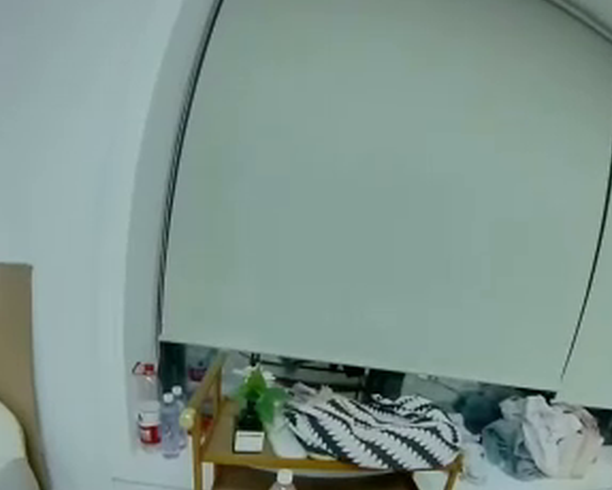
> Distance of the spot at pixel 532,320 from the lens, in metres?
It's 1.115 metres away.
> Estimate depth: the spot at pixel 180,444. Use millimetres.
Depth: 945 millimetres.
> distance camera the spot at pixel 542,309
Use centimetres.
Close to 112.0 centimetres.
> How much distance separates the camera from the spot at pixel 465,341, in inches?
It's 43.4 inches away.
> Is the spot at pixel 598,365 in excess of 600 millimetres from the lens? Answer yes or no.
yes
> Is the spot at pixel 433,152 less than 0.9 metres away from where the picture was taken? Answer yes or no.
no
